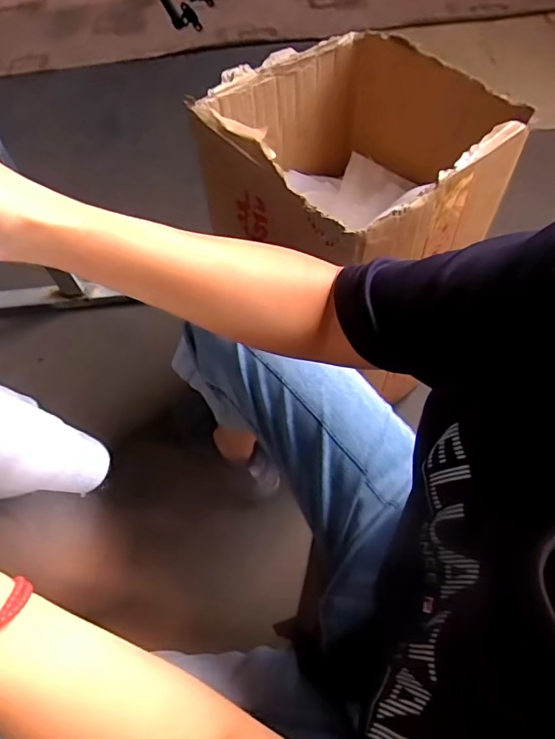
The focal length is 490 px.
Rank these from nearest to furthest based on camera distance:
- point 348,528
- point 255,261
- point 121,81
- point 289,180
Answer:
point 255,261 → point 348,528 → point 289,180 → point 121,81

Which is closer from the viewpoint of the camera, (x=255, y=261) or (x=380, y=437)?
(x=255, y=261)

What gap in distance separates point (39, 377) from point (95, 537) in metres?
0.429

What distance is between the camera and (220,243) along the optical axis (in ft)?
1.072

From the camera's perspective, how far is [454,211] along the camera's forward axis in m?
0.532

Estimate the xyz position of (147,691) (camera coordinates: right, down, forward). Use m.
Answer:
(-0.069, 0.170, 0.261)

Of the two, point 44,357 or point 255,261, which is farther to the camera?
point 44,357

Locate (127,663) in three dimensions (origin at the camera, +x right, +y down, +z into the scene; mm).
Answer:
(-81, 159, 266)

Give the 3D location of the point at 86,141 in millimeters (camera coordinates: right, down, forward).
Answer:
(-541, -646, 1395)

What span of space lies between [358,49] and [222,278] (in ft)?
1.776

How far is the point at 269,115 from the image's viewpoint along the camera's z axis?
67.6 cm

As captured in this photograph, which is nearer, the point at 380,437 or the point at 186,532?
the point at 380,437

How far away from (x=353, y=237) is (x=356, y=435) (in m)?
0.201

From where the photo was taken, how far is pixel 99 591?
0.805 m

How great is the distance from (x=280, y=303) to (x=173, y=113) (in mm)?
1479

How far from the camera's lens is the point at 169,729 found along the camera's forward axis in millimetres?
252

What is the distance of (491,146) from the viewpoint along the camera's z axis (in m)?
0.505

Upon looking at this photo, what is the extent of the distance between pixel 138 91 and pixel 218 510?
1377 millimetres

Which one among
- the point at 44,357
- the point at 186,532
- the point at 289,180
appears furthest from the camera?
the point at 44,357

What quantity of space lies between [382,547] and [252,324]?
249 millimetres

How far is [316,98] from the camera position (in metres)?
0.706

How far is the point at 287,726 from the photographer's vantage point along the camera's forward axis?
1.317 feet

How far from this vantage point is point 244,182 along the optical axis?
0.554m
